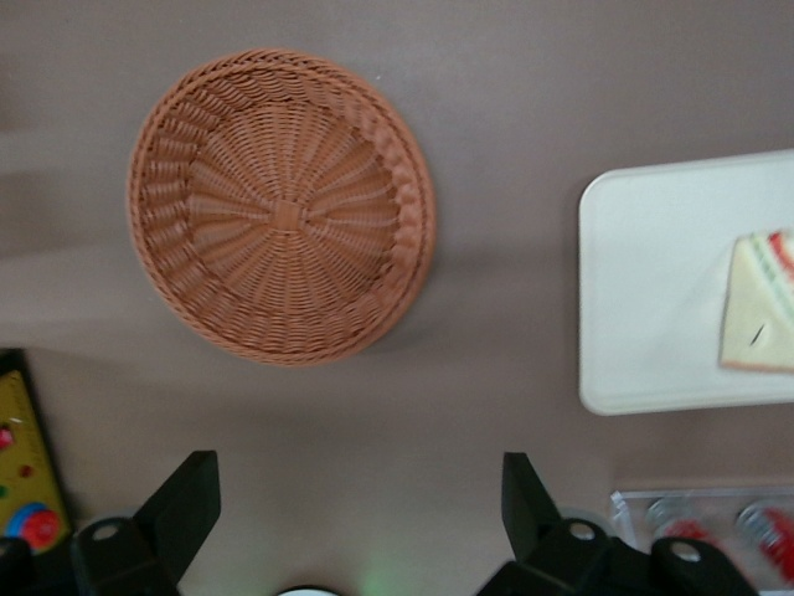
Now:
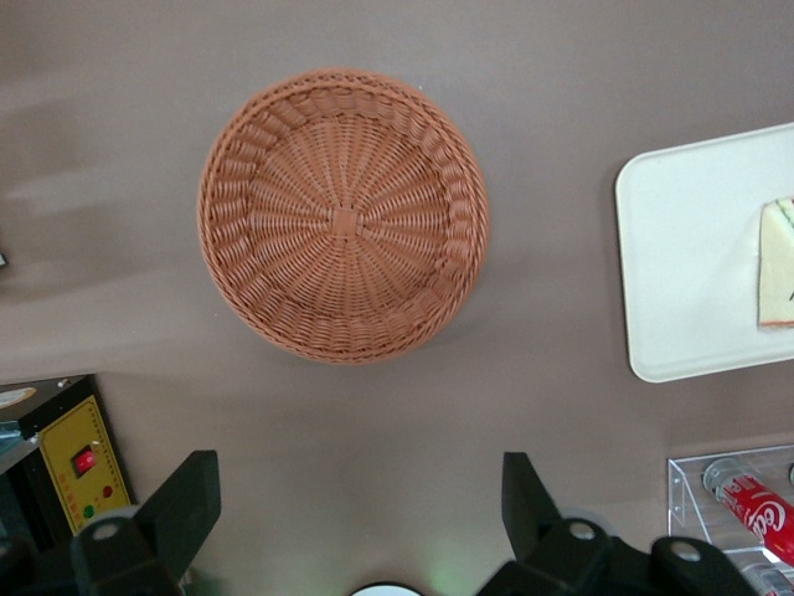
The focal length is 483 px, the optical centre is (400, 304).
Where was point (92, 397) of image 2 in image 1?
[16, 373]
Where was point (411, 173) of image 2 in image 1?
[360, 169]
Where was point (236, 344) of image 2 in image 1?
[170, 331]
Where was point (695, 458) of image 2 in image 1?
[640, 494]
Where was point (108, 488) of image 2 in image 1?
[27, 468]
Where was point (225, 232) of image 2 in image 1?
[157, 215]
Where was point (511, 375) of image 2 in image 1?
[455, 391]
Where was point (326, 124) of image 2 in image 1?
[273, 109]
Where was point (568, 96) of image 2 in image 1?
[537, 101]
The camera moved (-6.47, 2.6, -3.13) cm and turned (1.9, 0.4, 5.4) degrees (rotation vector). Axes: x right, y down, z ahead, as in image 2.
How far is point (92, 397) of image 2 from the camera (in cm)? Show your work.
In image 1: (16, 373)
Lens distortion: small
Without the rotation = (16, 373) rotated by (-1.9, -0.4, -5.4) degrees = (17, 426)
Parallax in x = 17 - 92 = -75 px
Pixels from centre = 17 - 400 = -383 px
Depth = (focal length * move right - pixels from centre * move ahead) / parallax = (483 * (-6.47) - (-383) * (-3.13)) / (-75) = (-3125.01 - 1198.79) / (-75) = -4323.8 / (-75) = 57.7 cm
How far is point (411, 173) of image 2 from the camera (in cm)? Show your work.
In image 1: (360, 169)
Lens distortion: small
Without the rotation = (360, 169) rotated by (-1.9, -0.4, -5.4) degrees = (345, 190)
Parallax in x = 345 - 411 = -66 px
Pixels from centre = 345 - 400 = -55 px
Depth = (focal length * move right - pixels from centre * move ahead) / parallax = (483 * (-6.47) - (-55) * (-3.13)) / (-66) = (-3125.01 - 172.15) / (-66) = -3297.16 / (-66) = 50.0 cm
